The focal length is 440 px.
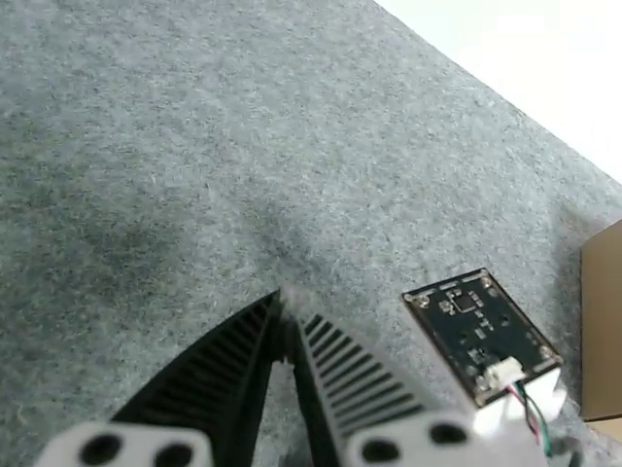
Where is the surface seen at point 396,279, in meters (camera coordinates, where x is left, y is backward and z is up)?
(-0.055, -0.283, -0.031)

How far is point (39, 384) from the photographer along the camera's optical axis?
0.636 feet

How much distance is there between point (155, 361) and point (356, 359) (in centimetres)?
14.5

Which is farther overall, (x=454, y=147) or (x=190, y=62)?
(x=454, y=147)

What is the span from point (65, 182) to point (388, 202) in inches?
8.08

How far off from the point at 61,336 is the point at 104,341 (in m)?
0.019

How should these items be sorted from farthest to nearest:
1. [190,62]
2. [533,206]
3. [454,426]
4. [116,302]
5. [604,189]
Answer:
[604,189] → [533,206] → [190,62] → [116,302] → [454,426]

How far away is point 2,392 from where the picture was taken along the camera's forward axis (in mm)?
188

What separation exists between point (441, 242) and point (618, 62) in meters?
0.239

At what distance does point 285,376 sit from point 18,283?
0.138m

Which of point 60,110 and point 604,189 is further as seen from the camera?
point 604,189

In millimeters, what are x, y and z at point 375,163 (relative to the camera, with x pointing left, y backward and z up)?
(-49, -332, 52)

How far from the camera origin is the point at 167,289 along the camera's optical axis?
9.17 inches

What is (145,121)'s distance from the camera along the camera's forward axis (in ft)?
0.932

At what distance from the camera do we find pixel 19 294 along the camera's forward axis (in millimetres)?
210

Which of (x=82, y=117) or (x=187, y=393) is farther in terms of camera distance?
(x=82, y=117)

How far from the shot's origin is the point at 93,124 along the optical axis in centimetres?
27.1

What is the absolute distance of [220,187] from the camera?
276mm

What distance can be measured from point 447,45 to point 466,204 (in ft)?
0.650

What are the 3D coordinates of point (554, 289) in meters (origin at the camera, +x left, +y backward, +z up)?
(-0.180, -0.325, -0.042)

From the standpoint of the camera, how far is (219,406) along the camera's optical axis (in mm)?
88

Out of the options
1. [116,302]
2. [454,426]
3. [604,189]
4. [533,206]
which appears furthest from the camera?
[604,189]

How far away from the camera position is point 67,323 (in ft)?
0.689
